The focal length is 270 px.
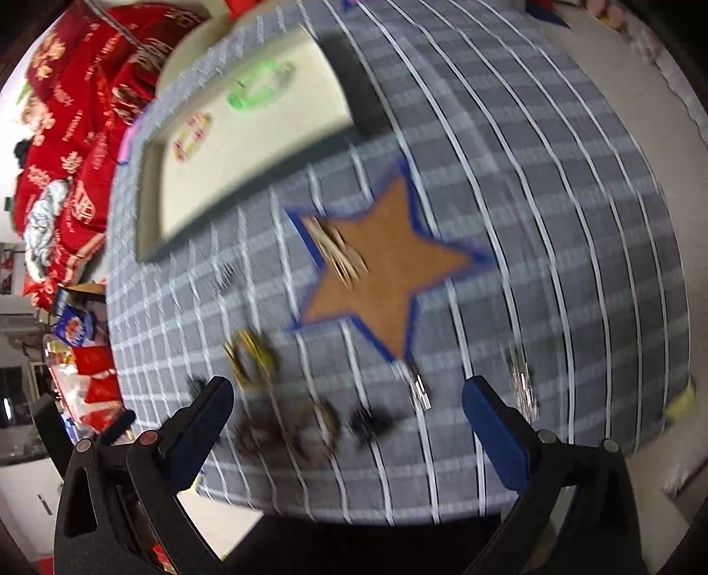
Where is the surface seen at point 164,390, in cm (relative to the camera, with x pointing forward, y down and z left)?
(28.5, 11.6, 23.9)

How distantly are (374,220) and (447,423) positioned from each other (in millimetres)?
157

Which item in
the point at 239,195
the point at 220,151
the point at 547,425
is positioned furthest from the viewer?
the point at 220,151

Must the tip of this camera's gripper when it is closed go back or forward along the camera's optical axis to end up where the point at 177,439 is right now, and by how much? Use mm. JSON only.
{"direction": "back", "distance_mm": 66}

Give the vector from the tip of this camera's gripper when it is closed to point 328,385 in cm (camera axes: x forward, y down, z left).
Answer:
(7.5, 2.8, 1.5)

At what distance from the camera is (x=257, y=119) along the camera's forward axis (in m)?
0.233

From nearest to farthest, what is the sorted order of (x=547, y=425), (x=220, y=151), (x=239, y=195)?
(x=547, y=425)
(x=239, y=195)
(x=220, y=151)

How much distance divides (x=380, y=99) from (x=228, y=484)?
0.433m

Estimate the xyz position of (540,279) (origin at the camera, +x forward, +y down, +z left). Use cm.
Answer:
(15.2, -1.5, -13.2)

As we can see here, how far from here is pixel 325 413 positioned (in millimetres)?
204

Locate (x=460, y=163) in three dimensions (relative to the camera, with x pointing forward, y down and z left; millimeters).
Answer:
(171, -103, -85)

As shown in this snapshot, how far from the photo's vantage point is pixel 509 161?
157 mm

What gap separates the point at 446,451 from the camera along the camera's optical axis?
173 mm

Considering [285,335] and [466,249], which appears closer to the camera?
[466,249]

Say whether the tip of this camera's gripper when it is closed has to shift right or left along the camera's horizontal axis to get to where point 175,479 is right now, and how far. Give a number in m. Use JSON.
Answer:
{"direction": "left", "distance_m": 0.053}

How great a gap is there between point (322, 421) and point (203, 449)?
5.56 inches

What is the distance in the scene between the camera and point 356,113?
199 millimetres

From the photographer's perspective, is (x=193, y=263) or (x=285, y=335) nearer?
(x=285, y=335)

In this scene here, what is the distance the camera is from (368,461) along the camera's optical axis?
0.193m

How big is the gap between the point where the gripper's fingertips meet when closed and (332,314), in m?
0.080

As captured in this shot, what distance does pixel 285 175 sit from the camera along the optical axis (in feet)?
0.691

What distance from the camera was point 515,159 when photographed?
15.5cm

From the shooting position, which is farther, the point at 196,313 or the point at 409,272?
the point at 196,313

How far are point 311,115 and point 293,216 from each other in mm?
106

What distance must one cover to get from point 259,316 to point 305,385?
0.232 ft

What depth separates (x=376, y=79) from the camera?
19.3cm

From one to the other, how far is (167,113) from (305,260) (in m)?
0.438
